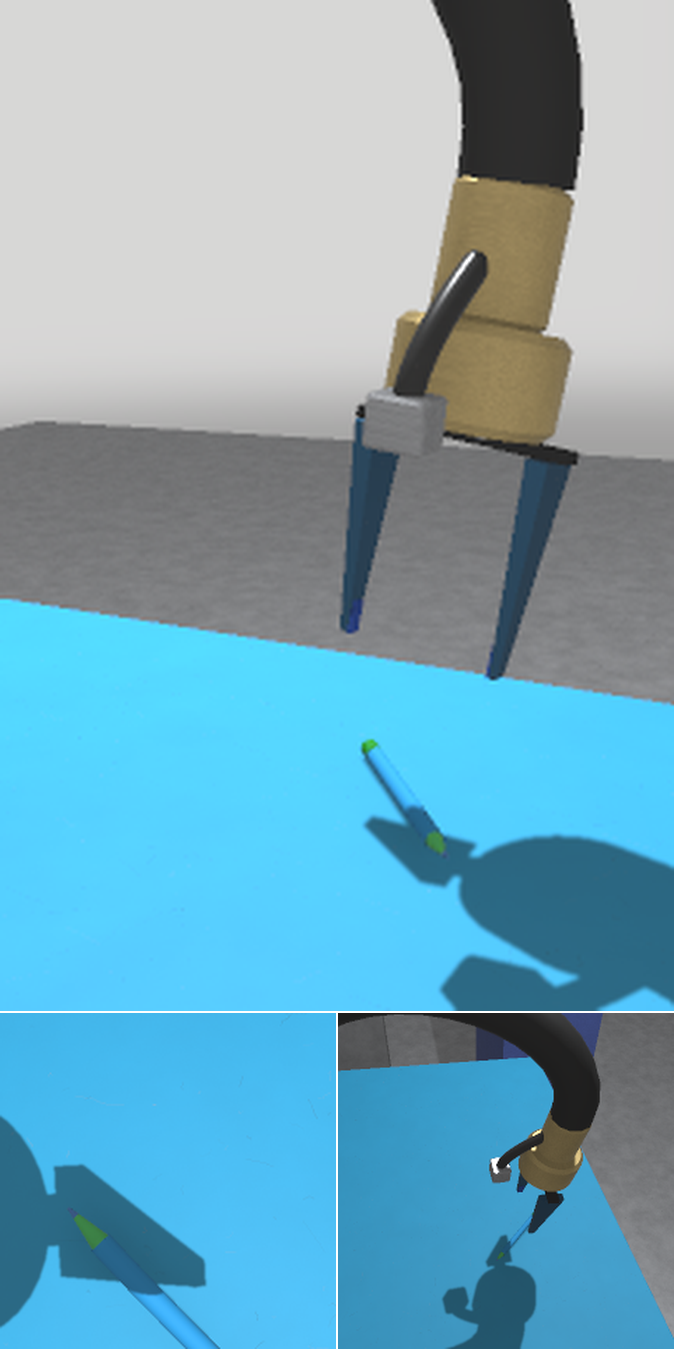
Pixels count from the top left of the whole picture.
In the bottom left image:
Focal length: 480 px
Point (312, 1242) — depth?
[a] 4 cm
[b] 6 cm
[c] 19 cm
[d] 11 cm
c
Need depth of point (209, 1318) from the camera.
[a] 10 cm
[b] 18 cm
b
distance from camera to point (20, 1132)?
[a] 5 cm
[b] 3 cm
[c] 10 cm
[d] 18 cm
d
